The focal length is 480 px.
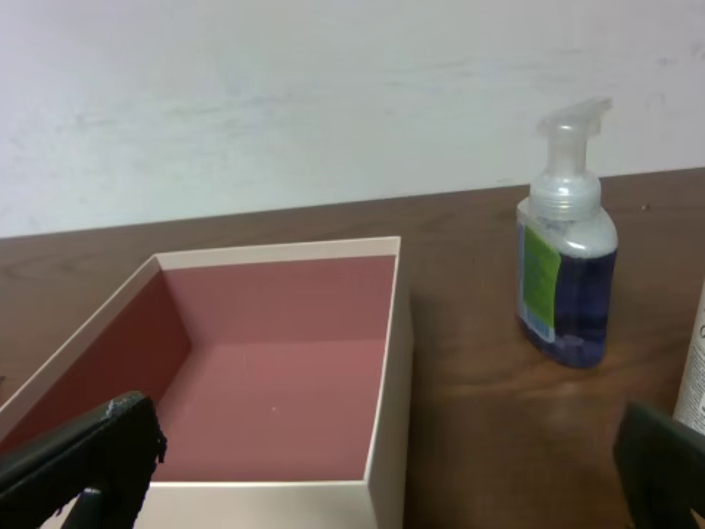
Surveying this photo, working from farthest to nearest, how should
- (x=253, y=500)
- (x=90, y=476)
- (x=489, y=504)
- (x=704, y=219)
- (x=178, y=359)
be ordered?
1. (x=704, y=219)
2. (x=178, y=359)
3. (x=489, y=504)
4. (x=253, y=500)
5. (x=90, y=476)

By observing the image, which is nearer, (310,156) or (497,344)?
(497,344)

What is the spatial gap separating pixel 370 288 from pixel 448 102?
0.920 feet

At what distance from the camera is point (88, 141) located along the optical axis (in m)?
0.616

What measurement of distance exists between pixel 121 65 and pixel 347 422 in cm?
48.7

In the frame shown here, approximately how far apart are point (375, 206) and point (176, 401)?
0.334 m

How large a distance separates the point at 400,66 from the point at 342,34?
69mm

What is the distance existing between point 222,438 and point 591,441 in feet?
0.755

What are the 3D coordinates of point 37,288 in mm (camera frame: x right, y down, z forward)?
(-352, 27, 552)

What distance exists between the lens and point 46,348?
17.48 inches

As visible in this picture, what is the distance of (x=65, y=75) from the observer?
22.58 inches

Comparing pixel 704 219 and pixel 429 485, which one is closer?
pixel 429 485

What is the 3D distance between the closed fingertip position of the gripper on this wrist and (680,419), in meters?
0.197

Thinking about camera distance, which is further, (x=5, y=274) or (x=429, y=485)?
(x=5, y=274)

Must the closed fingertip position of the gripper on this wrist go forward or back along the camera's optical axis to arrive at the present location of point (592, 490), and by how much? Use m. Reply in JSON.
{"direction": "forward", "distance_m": 0.150}

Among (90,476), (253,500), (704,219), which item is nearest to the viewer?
(90,476)

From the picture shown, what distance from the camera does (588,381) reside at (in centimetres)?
30.6

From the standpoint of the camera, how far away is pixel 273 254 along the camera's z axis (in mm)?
350

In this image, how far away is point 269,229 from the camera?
58.3 centimetres

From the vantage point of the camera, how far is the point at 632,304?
14.25 inches

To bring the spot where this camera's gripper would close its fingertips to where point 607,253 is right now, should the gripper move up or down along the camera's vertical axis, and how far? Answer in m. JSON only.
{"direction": "up", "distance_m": 0.041}

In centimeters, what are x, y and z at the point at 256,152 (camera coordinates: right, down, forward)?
(-11.6, -13.7, 58.9)

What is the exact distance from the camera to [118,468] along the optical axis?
0.279 feet

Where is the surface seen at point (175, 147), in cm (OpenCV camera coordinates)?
(-21.8, -14.5, 60.2)

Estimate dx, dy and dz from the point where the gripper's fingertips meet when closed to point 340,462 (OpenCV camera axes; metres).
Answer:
(-0.012, 0.084, 0.191)

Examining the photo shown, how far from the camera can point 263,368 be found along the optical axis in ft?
1.225

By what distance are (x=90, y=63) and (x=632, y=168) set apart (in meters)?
0.639
